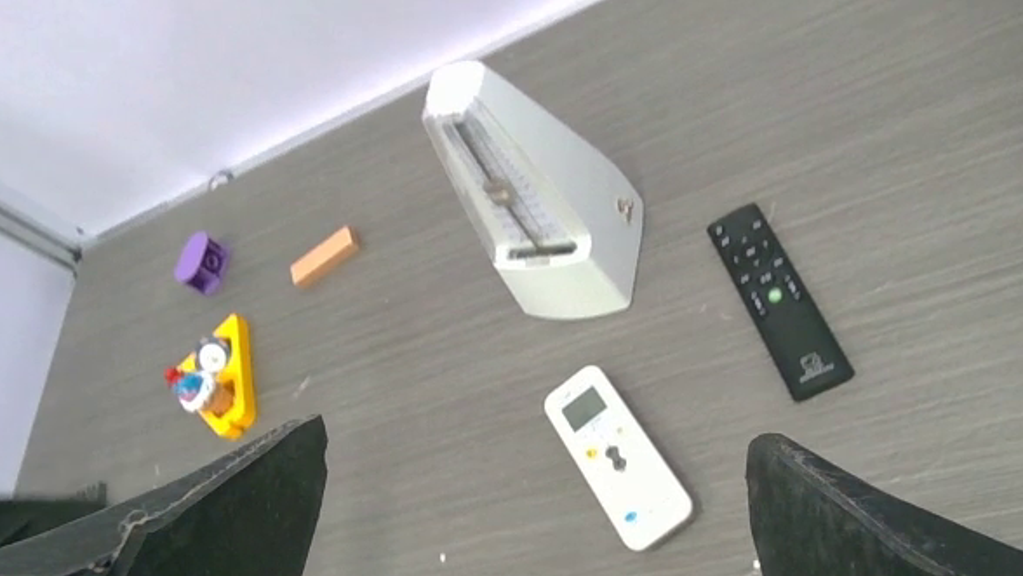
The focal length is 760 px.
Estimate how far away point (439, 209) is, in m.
0.708
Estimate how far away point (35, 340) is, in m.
0.984
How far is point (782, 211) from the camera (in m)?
0.538
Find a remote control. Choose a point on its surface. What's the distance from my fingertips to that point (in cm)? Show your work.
Where the fingertips would meet: pixel (531, 446), depth ≈ 14.9 cm
Remote control: pixel (795, 333), depth ≈ 48.2 cm
Forward = object depth − fingertip depth = 48.2 − 14.9 = 33.3 cm
Right of the fingertips ≈ 16.3 cm
Down from the fingertips ≈ -3.5 cm
Distance = √(forward² + right² + down²) = √(33.3² + 16.3² + (-3.5)²) = 37.2 cm
